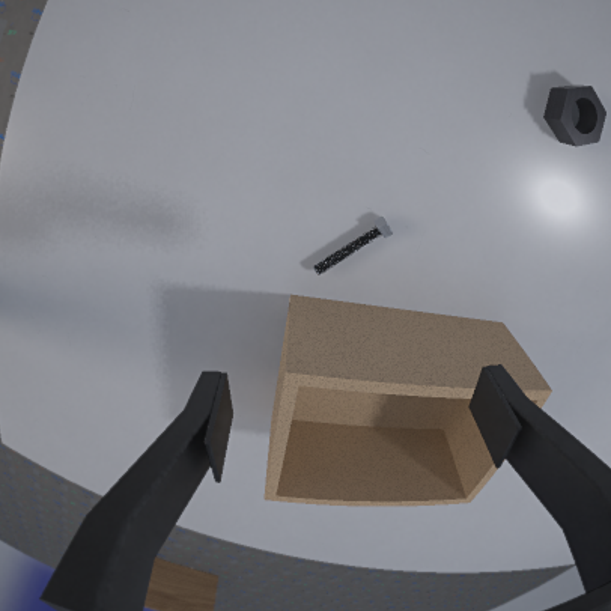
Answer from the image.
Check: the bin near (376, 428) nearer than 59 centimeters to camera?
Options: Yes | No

Yes

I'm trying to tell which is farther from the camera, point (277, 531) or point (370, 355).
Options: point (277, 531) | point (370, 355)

point (277, 531)

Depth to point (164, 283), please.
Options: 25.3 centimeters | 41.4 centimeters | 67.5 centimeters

25.3 centimeters

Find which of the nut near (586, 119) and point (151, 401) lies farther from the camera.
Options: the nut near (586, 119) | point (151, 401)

point (151, 401)

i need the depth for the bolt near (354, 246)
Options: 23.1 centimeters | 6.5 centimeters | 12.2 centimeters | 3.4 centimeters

23.1 centimeters

